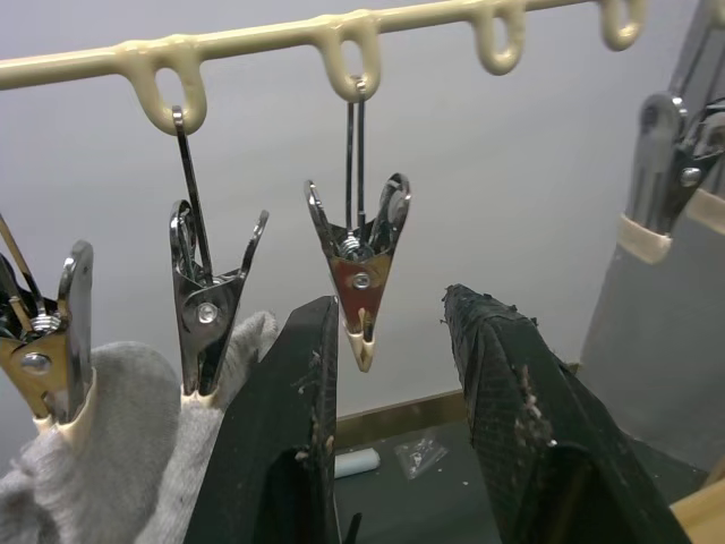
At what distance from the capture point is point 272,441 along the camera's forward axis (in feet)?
0.204

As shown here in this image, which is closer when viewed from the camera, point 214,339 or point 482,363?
point 482,363

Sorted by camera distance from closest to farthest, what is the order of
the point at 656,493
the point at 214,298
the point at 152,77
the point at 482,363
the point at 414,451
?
the point at 656,493 < the point at 482,363 < the point at 152,77 < the point at 214,298 < the point at 414,451

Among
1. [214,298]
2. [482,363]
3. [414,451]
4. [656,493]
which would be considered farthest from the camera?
[414,451]

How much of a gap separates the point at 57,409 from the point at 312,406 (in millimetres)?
137

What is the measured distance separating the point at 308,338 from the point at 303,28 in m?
0.087

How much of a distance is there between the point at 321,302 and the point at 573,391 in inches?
1.97

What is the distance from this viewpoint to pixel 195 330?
16.1 cm

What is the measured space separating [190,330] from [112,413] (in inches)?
2.00

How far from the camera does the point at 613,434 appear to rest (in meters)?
0.062

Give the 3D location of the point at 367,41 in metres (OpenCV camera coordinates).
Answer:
(0.002, -0.064, 0.123)

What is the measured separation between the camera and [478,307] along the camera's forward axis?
90 millimetres

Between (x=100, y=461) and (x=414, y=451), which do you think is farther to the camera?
(x=414, y=451)

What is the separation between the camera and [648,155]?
14.6 cm

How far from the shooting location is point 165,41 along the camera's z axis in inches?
4.47

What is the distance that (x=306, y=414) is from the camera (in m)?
0.065

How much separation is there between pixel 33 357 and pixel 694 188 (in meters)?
0.228

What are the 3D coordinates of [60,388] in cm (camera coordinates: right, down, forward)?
(-10.5, 4.1, 15.5)

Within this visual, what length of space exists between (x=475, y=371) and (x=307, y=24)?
0.327ft

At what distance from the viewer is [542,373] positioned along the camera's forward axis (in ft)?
0.227

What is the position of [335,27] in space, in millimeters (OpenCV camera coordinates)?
(-6, -66, 120)

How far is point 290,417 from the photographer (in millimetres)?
65
